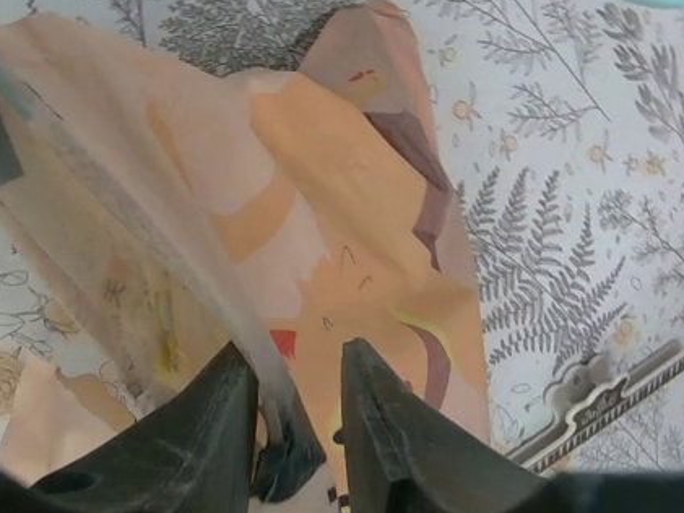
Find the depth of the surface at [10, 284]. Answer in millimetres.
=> About 270 millimetres from the camera.
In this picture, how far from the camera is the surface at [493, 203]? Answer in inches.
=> The surface at [493, 203] sits about 14.1 inches away.
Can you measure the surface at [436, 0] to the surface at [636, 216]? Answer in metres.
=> The distance is about 0.172 metres.
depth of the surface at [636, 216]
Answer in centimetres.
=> About 39.9 centimetres.
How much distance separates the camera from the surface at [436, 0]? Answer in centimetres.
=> 32.1 centimetres.
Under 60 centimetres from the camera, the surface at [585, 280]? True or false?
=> true
